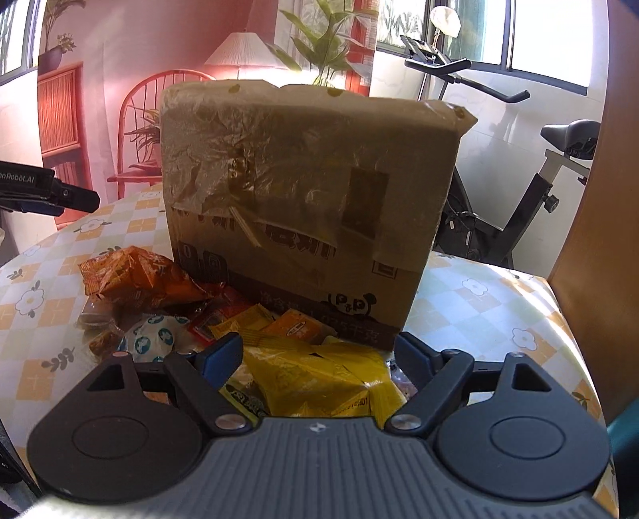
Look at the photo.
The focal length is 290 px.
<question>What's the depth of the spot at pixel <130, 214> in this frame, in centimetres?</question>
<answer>50.5 centimeters</answer>
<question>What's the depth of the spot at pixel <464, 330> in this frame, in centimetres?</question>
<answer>31.6 centimeters</answer>
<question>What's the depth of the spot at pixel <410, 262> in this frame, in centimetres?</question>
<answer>22.7 centimeters</answer>
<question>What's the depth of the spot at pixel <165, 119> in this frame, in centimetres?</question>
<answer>25.8 centimeters</answer>
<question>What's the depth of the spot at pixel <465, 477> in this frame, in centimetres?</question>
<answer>3.7 centimeters</answer>
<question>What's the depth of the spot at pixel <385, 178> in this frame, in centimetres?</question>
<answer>20.2 centimeters</answer>
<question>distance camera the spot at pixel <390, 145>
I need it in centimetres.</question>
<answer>18.8 centimeters</answer>
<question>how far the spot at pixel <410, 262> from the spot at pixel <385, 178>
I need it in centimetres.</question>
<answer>6.9 centimeters</answer>
